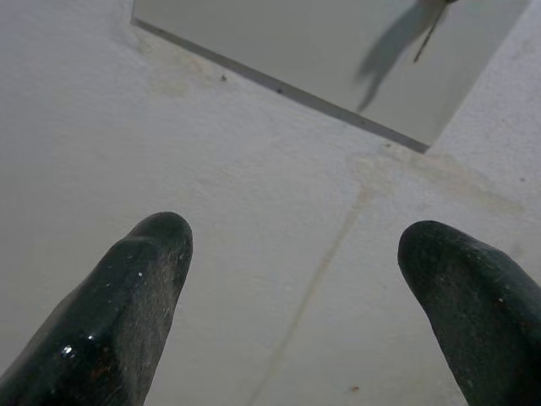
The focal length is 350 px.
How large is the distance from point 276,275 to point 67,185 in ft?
0.920

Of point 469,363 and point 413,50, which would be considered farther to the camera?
point 413,50

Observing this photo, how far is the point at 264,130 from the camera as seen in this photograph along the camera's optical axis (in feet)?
1.171

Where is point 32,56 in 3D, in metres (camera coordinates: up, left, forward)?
(0.150, 0.244, 0.346)

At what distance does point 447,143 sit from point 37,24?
0.421 m

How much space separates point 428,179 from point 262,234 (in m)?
0.197

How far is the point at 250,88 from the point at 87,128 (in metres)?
0.189

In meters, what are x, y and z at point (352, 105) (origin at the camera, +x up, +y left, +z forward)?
(0.096, -0.077, 0.334)

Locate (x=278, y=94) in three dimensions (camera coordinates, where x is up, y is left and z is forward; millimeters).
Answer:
(108, -5, 336)

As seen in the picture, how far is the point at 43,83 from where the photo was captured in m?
0.358

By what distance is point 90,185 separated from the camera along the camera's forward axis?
16.14 inches

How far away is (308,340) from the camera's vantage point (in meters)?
0.497

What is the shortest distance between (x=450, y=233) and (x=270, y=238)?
341 mm

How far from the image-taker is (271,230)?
415 millimetres

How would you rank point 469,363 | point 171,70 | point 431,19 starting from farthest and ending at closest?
1. point 171,70
2. point 431,19
3. point 469,363

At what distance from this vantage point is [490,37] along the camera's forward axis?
29.7 centimetres

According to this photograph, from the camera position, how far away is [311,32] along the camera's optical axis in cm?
30.5

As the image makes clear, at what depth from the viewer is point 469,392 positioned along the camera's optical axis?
72 mm

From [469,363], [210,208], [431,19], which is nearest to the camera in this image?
[469,363]

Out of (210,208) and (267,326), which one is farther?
(267,326)

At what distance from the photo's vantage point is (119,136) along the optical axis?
377 mm

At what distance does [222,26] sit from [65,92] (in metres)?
0.185

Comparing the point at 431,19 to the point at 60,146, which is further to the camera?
the point at 60,146
